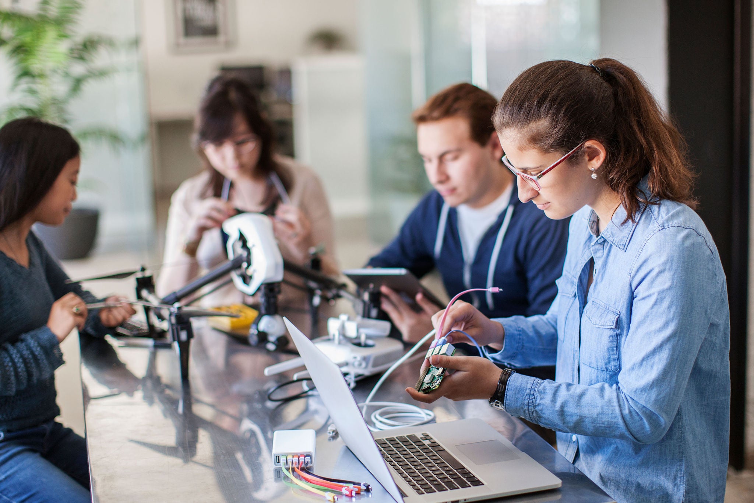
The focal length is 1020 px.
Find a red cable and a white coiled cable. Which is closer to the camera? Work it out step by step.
Red cable: at (328, 484), depth ≈ 145.8 cm
White coiled cable: at (396, 408), depth ≈ 174.0 cm
Compare the depths: 145.8 < 174.0
Closer: red cable
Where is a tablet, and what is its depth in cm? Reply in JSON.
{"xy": [394, 283], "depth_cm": 212.0}
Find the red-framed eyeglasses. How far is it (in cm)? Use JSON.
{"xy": [536, 177], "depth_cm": 157.4}
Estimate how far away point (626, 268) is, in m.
1.54
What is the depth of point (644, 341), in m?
1.46
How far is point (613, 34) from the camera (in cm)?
249.2
